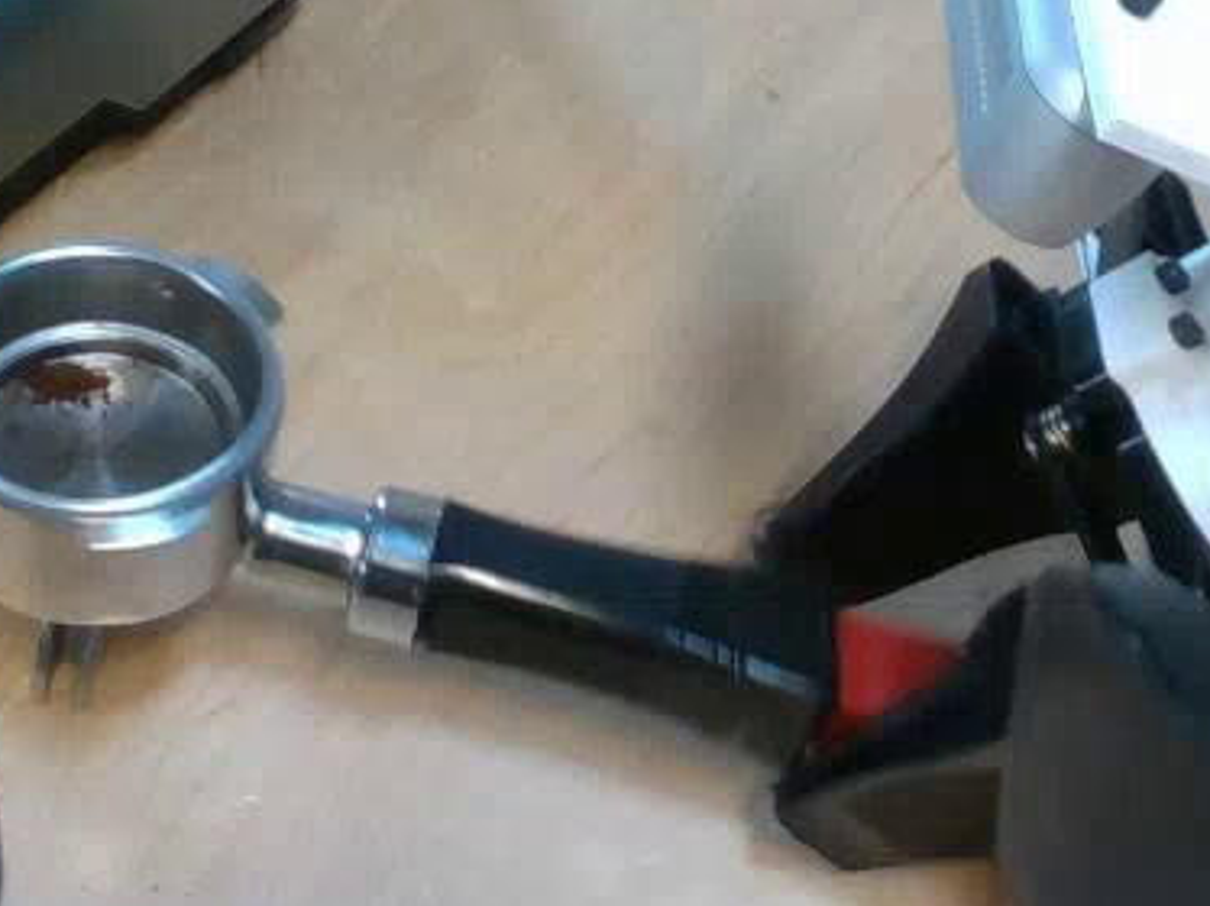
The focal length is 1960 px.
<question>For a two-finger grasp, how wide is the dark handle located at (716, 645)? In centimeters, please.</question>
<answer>about 2.5cm</answer>
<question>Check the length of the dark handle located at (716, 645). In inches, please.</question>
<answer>about 2.8in</answer>
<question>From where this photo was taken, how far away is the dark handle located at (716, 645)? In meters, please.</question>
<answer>about 0.342m</answer>
